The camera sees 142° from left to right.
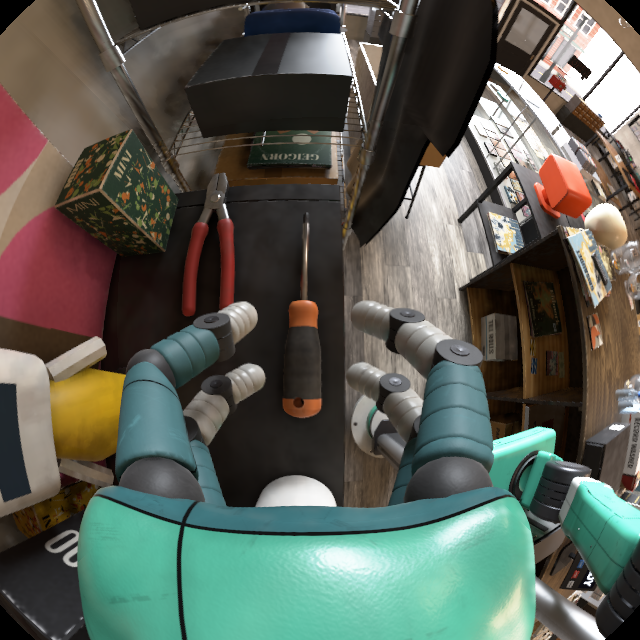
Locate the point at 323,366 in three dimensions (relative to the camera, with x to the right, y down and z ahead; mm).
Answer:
(3, 43, 238)

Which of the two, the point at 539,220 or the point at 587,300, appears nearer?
the point at 587,300

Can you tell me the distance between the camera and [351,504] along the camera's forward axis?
1.40m

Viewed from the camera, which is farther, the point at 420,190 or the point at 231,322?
the point at 420,190

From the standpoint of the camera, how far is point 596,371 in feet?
2.03

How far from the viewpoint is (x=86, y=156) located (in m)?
0.14

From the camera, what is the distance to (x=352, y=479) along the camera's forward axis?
1.44 meters

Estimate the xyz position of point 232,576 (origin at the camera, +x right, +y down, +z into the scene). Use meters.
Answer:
(-0.010, 0.029, 0.018)

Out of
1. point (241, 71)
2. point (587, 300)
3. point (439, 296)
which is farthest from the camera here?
point (439, 296)

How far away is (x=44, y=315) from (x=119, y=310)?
0.10 metres

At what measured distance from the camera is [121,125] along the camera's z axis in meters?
0.28

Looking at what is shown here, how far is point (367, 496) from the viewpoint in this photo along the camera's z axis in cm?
141.5

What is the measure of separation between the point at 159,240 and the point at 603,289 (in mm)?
1519

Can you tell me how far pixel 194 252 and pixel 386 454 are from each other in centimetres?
127.7

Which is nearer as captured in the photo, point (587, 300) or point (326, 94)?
point (326, 94)

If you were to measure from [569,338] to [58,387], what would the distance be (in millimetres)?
1983

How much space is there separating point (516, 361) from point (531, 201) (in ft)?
3.77

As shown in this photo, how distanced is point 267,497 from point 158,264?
0.859 feet

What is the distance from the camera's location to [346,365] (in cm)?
157.6

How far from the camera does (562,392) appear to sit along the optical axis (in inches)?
37.04

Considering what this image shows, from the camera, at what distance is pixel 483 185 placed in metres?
1.96

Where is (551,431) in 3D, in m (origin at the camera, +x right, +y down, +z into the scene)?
(0.566, 0.273, 0.408)

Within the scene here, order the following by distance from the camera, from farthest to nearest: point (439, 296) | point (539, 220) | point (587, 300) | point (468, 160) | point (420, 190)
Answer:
1. point (468, 160)
2. point (420, 190)
3. point (439, 296)
4. point (539, 220)
5. point (587, 300)
